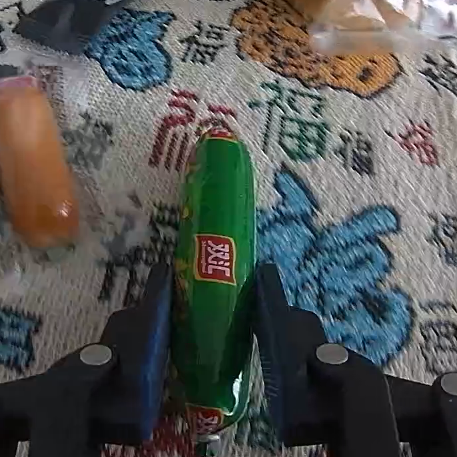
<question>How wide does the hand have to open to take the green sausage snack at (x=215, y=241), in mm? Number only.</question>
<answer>20</answer>
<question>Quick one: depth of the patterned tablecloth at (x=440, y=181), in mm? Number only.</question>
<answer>162</answer>
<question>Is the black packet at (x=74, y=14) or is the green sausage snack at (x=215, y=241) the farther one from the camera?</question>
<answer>black packet</answer>
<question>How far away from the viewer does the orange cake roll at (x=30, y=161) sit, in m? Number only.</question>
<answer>0.12</answer>
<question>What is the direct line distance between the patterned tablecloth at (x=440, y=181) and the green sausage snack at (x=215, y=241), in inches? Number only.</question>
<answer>4</answer>
